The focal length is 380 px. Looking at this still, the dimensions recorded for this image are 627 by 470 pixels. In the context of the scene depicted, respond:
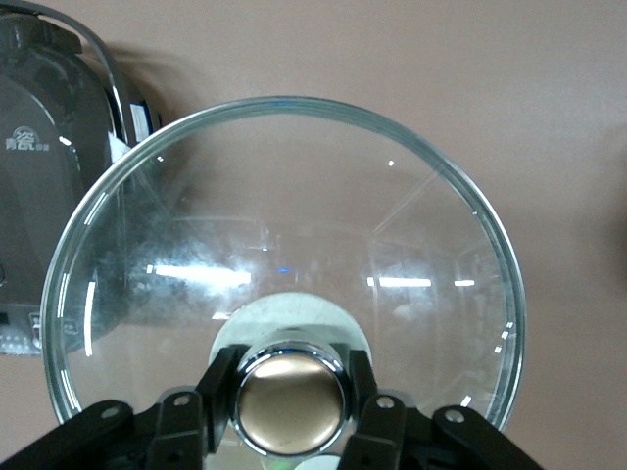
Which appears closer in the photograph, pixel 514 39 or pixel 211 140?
pixel 211 140

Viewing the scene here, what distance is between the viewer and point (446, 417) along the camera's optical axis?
0.11 m

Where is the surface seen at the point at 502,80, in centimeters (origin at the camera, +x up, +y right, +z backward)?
(21.2, 24.8, -50.3)

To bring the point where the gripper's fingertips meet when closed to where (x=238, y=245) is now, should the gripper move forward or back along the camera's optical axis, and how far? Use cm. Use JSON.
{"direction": "forward", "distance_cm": 3.8}

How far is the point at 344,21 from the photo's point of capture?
1.637 feet

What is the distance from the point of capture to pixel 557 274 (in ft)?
1.81

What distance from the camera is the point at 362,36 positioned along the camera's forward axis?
1.645ft

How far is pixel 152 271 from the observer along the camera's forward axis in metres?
0.21

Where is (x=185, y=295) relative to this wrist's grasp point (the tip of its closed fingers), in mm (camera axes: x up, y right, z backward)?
(32, -61, -43)

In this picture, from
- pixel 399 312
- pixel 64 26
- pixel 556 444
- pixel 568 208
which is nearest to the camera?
pixel 399 312

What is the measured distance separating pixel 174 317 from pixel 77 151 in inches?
10.49

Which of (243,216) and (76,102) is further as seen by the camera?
(76,102)

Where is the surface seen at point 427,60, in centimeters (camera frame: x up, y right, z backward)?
(23.9, 14.8, -50.3)

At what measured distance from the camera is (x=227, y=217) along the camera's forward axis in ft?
0.66

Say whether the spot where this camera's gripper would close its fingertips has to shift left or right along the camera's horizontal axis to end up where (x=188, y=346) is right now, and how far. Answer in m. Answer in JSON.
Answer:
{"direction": "left", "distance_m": 0.060}

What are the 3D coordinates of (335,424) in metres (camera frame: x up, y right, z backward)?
(-0.066, 0.007, -0.134)

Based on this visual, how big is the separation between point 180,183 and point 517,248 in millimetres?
505

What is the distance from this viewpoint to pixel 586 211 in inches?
20.88

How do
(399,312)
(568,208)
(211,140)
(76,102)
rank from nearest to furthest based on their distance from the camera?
(211,140)
(399,312)
(76,102)
(568,208)

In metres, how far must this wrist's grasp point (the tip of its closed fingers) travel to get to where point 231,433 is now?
0.06

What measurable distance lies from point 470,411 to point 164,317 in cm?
16.3

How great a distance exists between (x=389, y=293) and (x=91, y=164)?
1.111 feet

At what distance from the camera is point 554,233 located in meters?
0.54

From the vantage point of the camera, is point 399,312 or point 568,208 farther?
point 568,208

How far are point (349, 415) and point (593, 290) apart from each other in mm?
573

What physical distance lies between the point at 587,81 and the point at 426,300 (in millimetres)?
469

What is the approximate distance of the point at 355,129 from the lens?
7.80 inches
